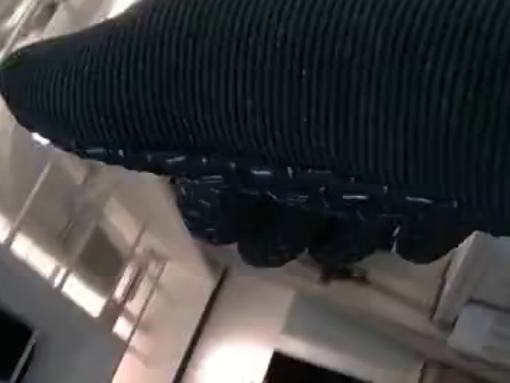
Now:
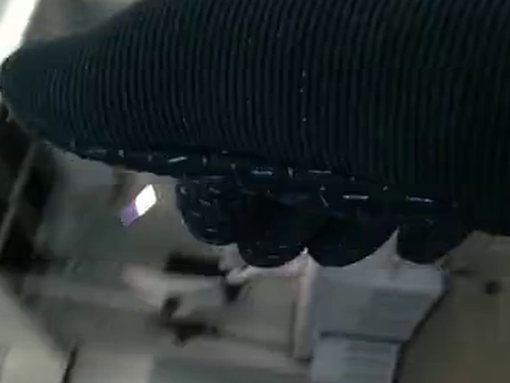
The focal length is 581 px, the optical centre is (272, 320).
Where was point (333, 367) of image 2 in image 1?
[474, 338]
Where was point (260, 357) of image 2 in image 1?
[400, 312]
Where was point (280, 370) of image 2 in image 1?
[418, 329]
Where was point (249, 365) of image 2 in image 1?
[389, 317]
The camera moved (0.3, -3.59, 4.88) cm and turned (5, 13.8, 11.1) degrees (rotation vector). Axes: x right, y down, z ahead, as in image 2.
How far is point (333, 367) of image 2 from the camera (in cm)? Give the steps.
Match in image 1: (474, 338)
Lens distortion: small
With the camera's turn undone = (474, 338) rotated by (-5, -13.8, -11.1) degrees = (332, 362)
Disparity in y = 362 − 367 = -5 px, too small to triangulate
Estimated depth ≈ 395.3 cm
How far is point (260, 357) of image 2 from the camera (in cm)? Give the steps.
Match in image 1: (400, 312)
Lens distortion: small
With the camera's turn undone = (400, 312) rotated by (-5, -13.8, -11.1) degrees = (260, 352)
Disparity in y = 352 − 357 = -5 px, too small to triangulate
Estimated depth ≈ 419.8 cm
